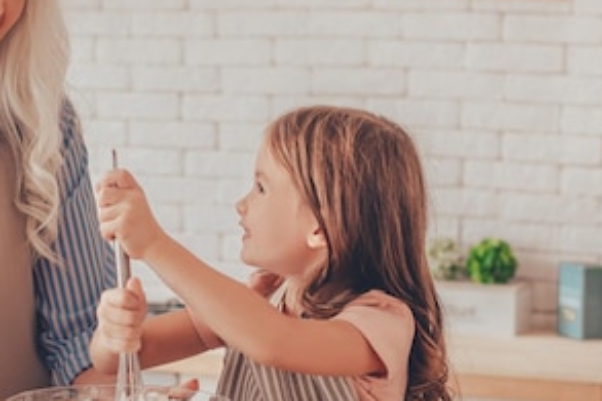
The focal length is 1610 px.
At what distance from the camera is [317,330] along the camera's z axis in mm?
2267

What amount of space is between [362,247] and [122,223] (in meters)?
0.49

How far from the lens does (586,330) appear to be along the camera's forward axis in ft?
13.2

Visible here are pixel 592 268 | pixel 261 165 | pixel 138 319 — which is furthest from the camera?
pixel 592 268

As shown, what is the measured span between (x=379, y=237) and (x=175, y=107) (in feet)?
6.62

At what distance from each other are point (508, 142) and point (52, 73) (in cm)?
179

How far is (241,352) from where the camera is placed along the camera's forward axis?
7.79ft

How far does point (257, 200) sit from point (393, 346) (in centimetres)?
35

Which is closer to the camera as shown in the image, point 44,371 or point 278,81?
point 44,371

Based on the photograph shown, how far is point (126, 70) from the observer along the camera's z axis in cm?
445

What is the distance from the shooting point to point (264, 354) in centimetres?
220

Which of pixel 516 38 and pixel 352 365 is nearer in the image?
pixel 352 365

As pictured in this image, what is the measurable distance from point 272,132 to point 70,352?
1.75 ft

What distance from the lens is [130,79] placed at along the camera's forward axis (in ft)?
14.6

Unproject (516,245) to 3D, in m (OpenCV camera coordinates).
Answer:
(0.56, 0.12, 4.21)

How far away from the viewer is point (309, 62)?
4.31 m

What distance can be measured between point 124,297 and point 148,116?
2.38 m

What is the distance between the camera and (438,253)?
4138 millimetres

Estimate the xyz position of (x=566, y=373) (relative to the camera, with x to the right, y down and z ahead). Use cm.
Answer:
(59, 38, 359)

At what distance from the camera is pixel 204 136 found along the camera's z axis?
440cm

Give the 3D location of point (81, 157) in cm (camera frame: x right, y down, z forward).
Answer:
(-38, -8, 278)

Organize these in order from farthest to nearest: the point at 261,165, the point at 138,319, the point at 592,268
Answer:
the point at 592,268 > the point at 261,165 > the point at 138,319
